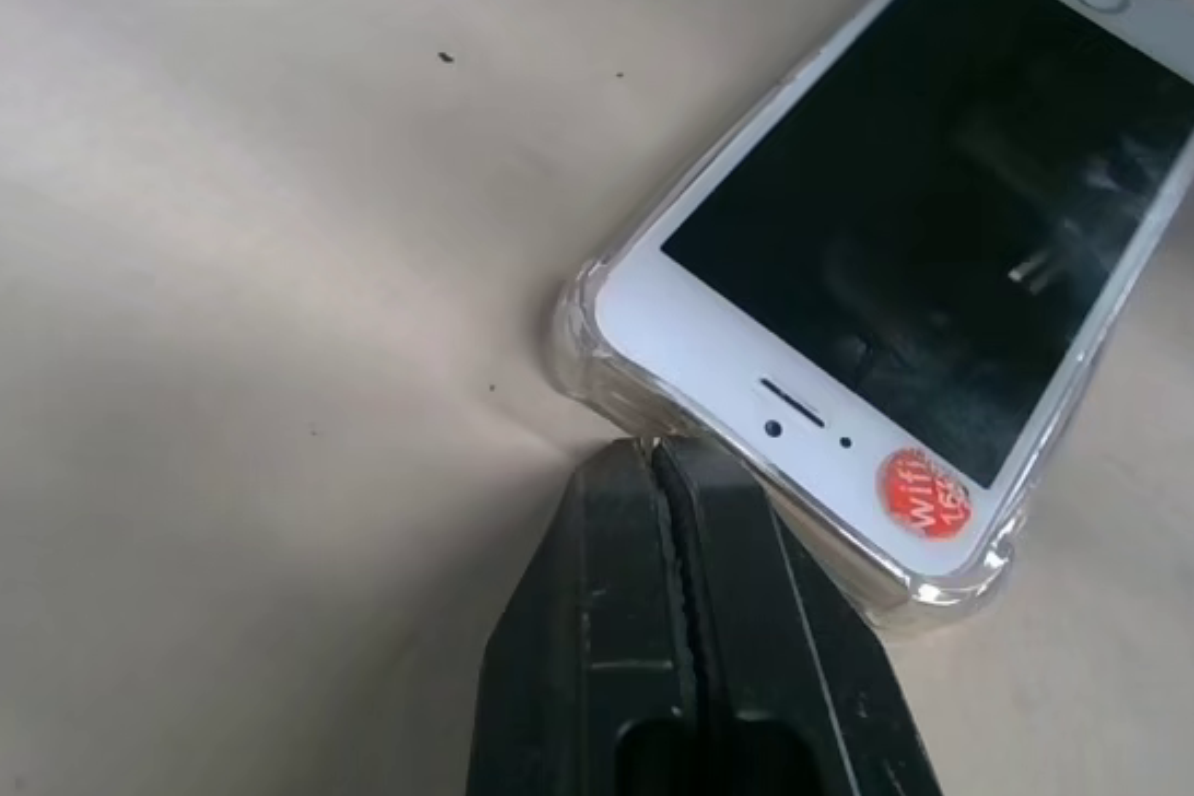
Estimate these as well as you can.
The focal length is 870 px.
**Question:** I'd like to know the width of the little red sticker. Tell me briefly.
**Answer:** In reality, the little red sticker is 0.5 inches wide.

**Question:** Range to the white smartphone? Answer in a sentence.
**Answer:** Judging by eye, the white smartphone is 4.5 inches from the camera.

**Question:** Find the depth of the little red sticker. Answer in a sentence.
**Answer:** The distance between the lens and the little red sticker is 4.1 inches.

